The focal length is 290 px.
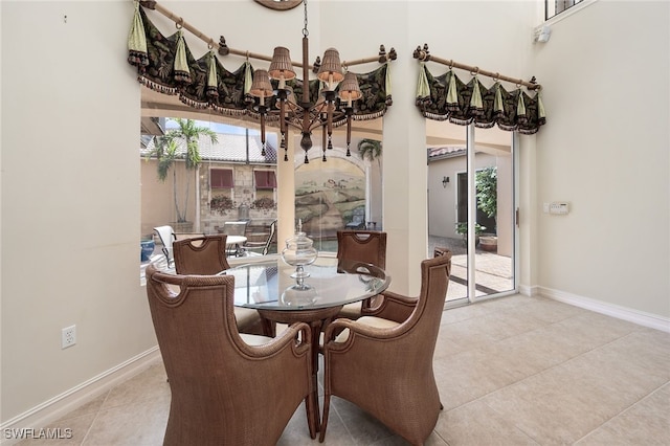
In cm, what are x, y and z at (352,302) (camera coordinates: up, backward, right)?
(-43, -159, 9)

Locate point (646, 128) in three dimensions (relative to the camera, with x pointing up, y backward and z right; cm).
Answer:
(95, -295, 314)

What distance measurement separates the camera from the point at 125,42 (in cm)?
212

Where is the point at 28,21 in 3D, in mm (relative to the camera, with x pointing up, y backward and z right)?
(1118, -1623, -1698)

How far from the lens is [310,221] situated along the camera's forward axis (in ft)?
12.5

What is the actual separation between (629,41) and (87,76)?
493 cm

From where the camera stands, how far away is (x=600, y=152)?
3297mm

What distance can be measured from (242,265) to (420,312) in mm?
1756

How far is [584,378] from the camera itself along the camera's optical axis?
2088mm

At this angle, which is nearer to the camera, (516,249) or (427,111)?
(427,111)

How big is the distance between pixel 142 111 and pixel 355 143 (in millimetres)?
2248

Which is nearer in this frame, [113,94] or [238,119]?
[113,94]

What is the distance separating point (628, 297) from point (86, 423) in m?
4.82

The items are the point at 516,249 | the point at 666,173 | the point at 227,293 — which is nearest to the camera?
the point at 227,293

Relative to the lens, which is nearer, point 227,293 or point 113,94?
point 227,293

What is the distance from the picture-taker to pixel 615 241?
10.6ft

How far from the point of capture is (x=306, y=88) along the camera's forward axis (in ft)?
5.81

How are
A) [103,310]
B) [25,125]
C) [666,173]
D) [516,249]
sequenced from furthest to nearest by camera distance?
[516,249]
[666,173]
[103,310]
[25,125]

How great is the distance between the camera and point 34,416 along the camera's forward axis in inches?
64.8

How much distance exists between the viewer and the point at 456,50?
3436 millimetres

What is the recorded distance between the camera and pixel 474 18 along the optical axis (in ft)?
11.6

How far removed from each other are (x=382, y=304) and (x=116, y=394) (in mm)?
1899

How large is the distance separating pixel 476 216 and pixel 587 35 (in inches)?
93.8
